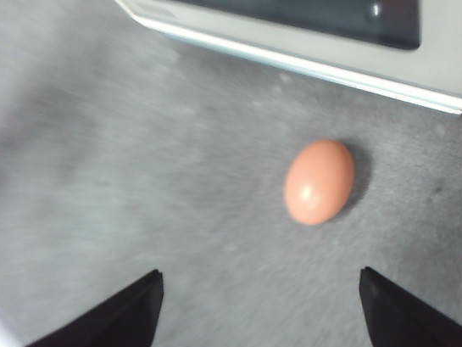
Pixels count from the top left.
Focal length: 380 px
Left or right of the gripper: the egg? Right.
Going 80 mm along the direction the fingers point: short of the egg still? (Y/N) Y.
